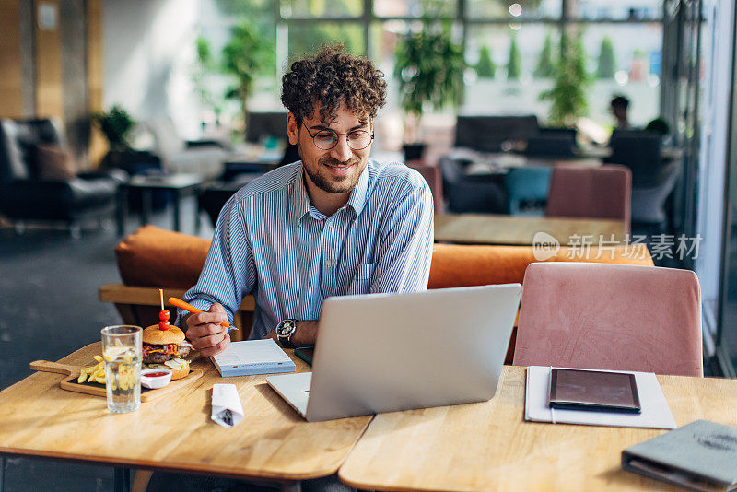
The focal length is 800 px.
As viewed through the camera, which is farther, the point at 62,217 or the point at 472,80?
the point at 472,80

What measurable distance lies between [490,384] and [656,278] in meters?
0.74

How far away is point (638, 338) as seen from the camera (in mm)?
2125

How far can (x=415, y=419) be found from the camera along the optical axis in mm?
1537

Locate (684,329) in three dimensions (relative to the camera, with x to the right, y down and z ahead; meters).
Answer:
(0.82, 0.22, 2.09)

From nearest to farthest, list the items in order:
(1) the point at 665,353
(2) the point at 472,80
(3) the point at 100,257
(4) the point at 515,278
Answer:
(1) the point at 665,353
(4) the point at 515,278
(3) the point at 100,257
(2) the point at 472,80

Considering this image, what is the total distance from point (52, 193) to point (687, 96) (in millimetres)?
6114

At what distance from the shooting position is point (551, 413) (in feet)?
5.15

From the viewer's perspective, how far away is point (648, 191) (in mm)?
7746

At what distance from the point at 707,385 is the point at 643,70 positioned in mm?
11391

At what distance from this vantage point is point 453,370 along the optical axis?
1.55 metres

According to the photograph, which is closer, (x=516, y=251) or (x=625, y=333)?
(x=625, y=333)

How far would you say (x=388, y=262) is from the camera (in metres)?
2.10

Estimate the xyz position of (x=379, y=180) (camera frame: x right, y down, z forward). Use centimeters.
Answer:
(3, -18, 221)

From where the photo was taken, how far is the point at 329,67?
2092 millimetres

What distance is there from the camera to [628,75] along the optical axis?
483 inches

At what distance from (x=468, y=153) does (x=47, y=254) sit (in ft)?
15.7

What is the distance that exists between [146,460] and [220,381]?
40 centimetres

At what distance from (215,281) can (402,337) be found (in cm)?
87

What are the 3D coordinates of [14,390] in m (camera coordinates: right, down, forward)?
(-0.74, 0.30, 1.69)

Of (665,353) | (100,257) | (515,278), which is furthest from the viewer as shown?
(100,257)

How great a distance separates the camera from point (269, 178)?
231cm

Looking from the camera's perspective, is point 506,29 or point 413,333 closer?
point 413,333
